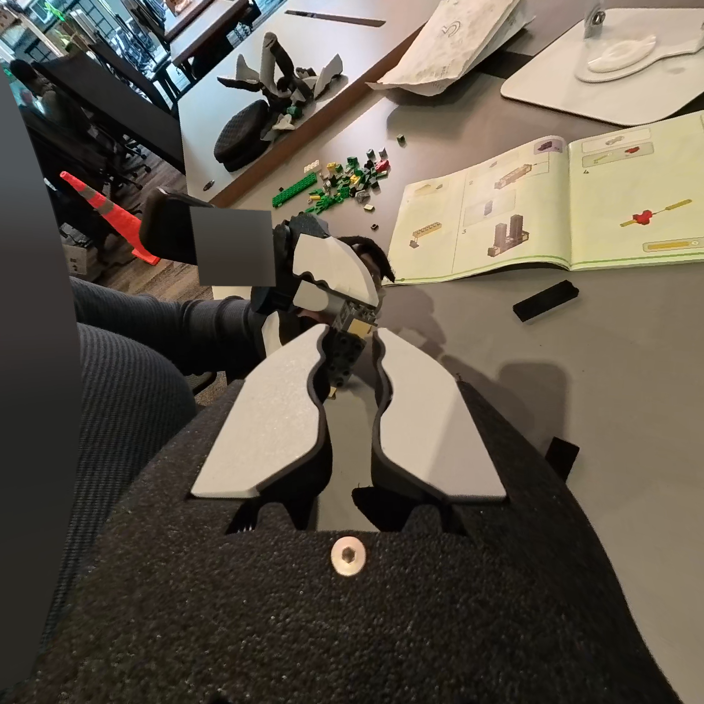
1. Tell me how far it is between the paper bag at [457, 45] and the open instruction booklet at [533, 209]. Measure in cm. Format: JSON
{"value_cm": 35.1}
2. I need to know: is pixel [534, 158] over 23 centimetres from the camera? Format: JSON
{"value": true}
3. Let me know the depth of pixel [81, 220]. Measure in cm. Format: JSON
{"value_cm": 282.2}
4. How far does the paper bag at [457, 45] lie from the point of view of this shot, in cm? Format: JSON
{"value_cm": 44.3}
